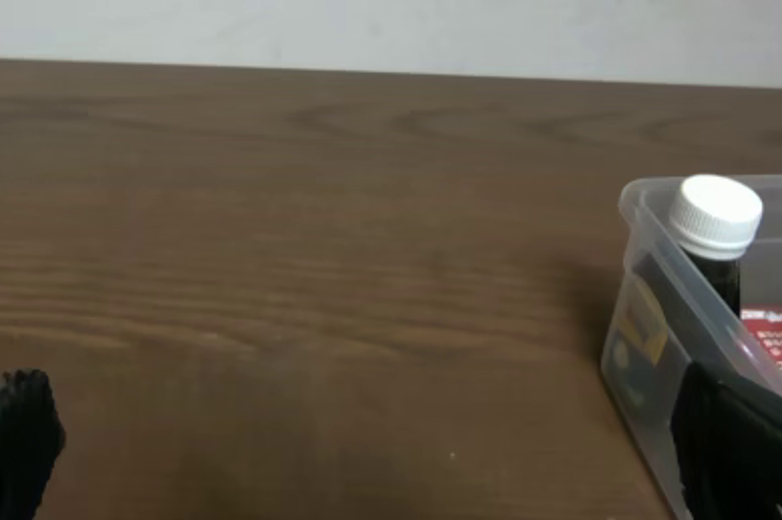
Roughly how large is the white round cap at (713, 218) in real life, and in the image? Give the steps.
True span ~ 3.2 cm
Opposite edges: (701, 256), (727, 178)
Apparent span = sqrt((727 - 701)**2 + (256 - 178)**2) = 82 px
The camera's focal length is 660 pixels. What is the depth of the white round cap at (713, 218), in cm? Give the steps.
Depth = focal length * true span / apparent span = 660 * 3.2 / 82 = 25.8 cm
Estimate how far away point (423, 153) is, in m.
0.49
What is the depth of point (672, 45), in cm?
61.0
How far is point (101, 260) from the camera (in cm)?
37.4
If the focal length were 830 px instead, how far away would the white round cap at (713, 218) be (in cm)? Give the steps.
Depth = focal length * true span / apparent span = 830 * 3.2 / 82 = 32.4 cm
